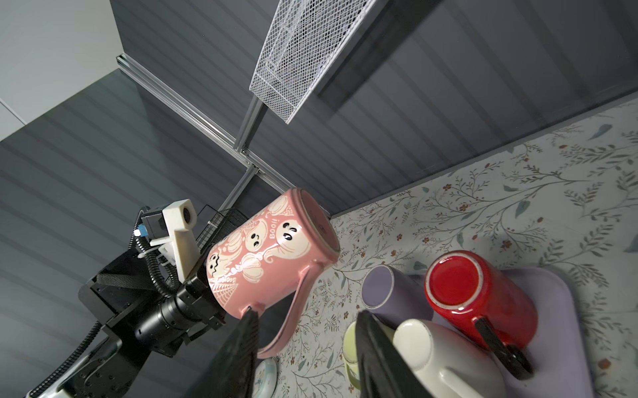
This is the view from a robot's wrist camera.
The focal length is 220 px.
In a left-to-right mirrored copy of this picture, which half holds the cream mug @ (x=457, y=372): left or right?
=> left
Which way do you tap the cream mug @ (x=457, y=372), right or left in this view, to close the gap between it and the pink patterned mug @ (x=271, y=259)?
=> left
